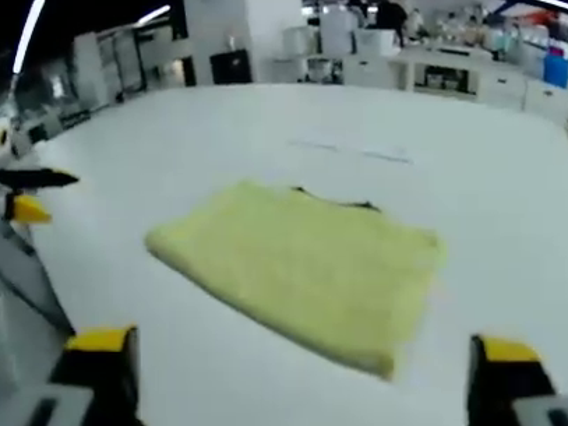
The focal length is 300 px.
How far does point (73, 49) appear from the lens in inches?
153.66

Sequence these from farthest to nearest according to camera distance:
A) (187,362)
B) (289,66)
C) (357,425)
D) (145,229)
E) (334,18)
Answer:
(289,66), (334,18), (145,229), (187,362), (357,425)

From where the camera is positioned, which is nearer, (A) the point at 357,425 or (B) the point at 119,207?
(A) the point at 357,425

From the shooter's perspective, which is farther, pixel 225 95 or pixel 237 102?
pixel 225 95

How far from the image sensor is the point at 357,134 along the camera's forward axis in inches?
26.19

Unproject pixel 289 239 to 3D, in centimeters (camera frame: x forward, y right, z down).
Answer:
(38.4, 0.7, 3.5)

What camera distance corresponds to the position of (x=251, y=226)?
1.368 ft

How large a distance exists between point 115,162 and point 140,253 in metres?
0.475

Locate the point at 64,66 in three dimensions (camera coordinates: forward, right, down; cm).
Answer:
(391.3, -426.2, -270.0)

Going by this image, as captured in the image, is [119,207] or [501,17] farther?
[501,17]

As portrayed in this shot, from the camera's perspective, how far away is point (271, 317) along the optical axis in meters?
0.289

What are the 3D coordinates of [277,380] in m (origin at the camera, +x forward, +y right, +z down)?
(0.231, -0.008, 0.149)

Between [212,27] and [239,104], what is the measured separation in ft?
7.604

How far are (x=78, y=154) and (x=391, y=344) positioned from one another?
3.702 feet

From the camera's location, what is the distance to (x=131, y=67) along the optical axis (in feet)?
16.414

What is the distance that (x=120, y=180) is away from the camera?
0.623 meters

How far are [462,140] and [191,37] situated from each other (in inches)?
128.90

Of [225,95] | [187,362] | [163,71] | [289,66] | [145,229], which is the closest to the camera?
[187,362]

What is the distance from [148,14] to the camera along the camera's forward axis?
15.333ft

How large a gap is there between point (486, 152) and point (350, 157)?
316 millimetres

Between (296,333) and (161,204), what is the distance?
1.178 feet

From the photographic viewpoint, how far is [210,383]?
0.763 ft

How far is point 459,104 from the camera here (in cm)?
84.5
